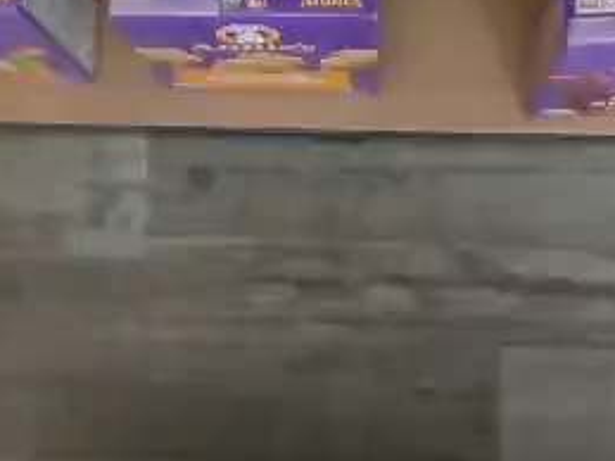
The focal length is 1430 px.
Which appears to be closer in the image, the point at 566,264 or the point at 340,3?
the point at 340,3

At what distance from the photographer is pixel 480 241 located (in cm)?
99.3

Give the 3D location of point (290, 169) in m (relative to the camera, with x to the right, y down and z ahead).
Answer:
(-0.012, -0.042, 1.006)

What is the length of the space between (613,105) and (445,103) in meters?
0.11

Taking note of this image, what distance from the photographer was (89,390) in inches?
39.37

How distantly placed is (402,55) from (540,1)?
0.09 metres

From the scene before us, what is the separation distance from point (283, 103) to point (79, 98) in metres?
0.14

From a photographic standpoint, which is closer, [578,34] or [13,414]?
[578,34]

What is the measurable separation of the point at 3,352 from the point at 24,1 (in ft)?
1.05

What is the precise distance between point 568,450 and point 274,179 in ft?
0.91

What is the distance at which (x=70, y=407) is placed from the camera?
1.00 meters

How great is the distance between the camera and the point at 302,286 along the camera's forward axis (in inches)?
39.29

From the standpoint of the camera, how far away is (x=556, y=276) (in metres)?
0.99

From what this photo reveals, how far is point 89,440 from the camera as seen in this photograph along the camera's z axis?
3.269 feet

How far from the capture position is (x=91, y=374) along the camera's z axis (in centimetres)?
100.1

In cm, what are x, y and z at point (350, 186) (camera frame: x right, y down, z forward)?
(3.0, -3.0, 100.2)

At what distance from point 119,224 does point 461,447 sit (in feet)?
0.94

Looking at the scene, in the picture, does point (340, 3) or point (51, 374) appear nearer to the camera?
point (340, 3)

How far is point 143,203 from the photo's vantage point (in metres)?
1.01

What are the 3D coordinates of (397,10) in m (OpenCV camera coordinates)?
(0.058, -0.140, 0.935)

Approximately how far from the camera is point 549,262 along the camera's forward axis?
98.9cm
